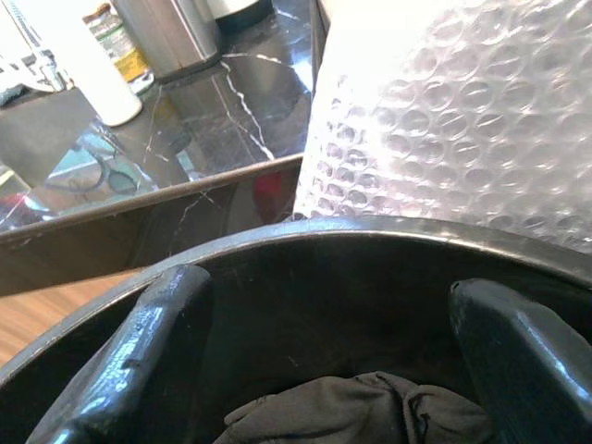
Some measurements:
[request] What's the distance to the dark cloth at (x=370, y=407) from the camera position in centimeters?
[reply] 20.4 centimetres
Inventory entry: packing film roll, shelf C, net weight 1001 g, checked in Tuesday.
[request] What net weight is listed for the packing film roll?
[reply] 1001 g
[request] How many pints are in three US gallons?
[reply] 24 pints
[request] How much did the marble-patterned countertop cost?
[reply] I can't tell the countertop's price from a photo.
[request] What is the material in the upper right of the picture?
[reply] It is bubble wrap.
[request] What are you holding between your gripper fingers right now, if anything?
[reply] Nothing
